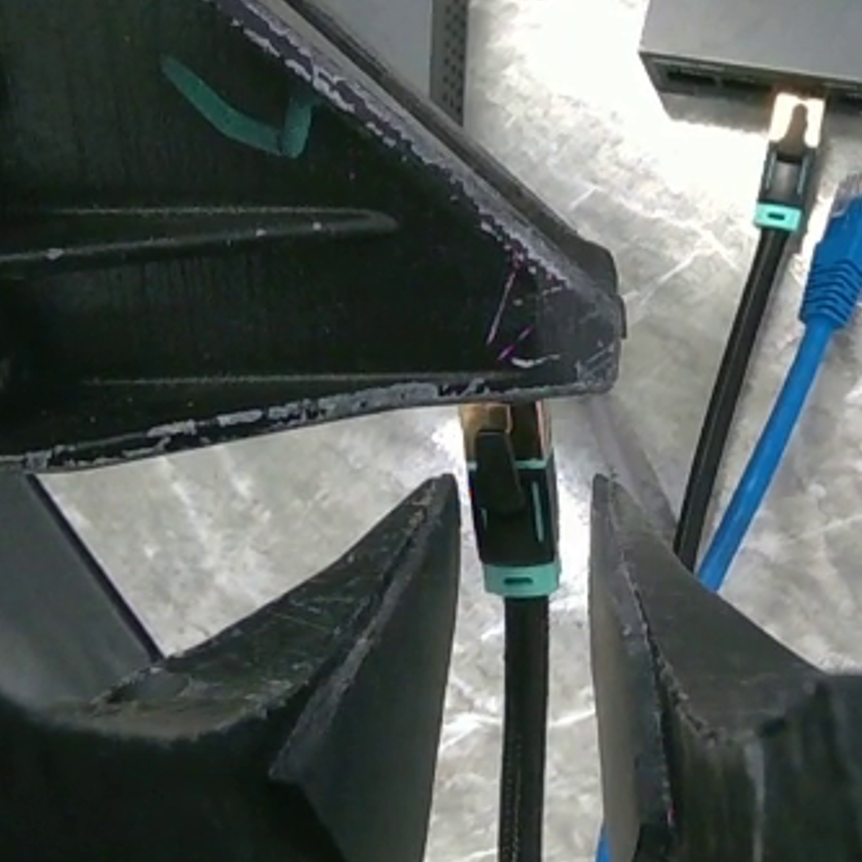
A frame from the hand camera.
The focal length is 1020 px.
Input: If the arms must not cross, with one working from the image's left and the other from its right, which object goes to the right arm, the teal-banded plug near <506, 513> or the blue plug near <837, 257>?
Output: The blue plug
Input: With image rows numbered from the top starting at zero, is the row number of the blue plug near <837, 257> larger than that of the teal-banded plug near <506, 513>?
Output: No
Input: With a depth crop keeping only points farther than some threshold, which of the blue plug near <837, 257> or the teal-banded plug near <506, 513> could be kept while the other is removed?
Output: The blue plug
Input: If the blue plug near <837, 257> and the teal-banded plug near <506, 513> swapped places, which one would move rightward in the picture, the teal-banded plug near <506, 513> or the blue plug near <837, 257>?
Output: The teal-banded plug
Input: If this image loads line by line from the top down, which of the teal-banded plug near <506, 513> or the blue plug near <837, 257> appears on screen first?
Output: The blue plug
